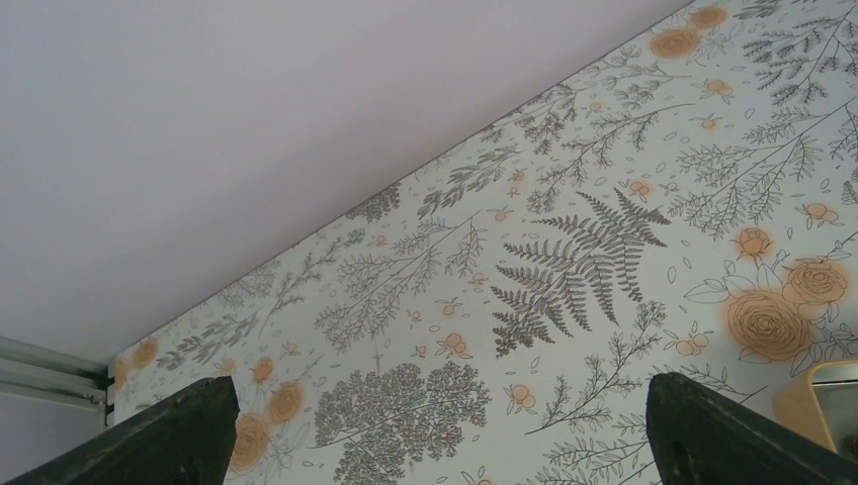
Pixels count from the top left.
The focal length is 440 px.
Q: Could you work out how far sideways the hand has to go to line up with the floral cloth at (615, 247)?
A: right: 12.8 cm
Q: Please report the distance between the lens and the floral cloth.
A: about 31.4 cm
